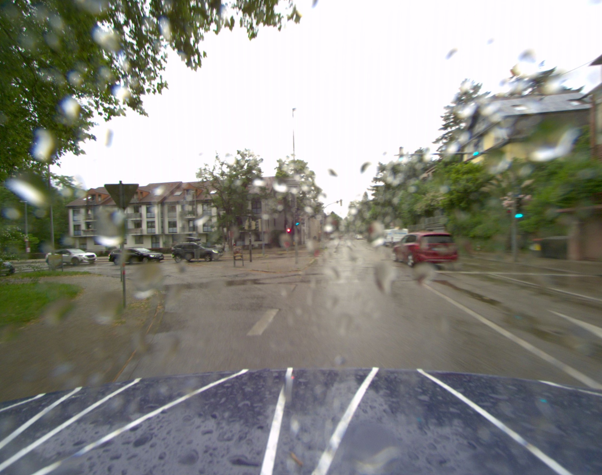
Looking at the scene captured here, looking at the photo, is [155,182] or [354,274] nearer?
[354,274]

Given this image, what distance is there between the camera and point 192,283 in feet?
35.6

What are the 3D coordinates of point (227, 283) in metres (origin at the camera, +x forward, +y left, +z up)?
(10.18, 3.03, -1.90)

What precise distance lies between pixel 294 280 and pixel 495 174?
73.9ft

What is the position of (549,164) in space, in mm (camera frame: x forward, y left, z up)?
(24155, -22461, 6599)

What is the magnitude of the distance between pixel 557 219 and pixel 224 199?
33.0 meters

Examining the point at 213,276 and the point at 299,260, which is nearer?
the point at 213,276

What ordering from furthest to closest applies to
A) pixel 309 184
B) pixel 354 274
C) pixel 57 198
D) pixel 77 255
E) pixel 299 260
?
pixel 57 198, pixel 309 184, pixel 77 255, pixel 299 260, pixel 354 274

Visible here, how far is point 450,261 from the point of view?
10.2 meters

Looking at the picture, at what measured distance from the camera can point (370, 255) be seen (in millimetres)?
20815

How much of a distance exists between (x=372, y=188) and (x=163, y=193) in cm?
4528

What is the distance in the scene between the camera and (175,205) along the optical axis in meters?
43.6

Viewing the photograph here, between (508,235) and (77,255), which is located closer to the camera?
(508,235)

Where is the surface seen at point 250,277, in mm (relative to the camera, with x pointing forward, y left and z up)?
(11542, 2370, -1845)

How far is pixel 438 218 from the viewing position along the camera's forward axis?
32.7m

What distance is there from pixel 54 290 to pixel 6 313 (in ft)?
14.4

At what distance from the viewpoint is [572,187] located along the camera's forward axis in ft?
42.2

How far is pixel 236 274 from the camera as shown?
12584 millimetres

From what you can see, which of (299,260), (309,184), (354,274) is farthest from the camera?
(309,184)

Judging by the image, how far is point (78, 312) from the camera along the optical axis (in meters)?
6.55

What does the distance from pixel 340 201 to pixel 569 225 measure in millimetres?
20103

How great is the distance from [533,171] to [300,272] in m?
26.3

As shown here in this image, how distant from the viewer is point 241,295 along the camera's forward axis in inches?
310
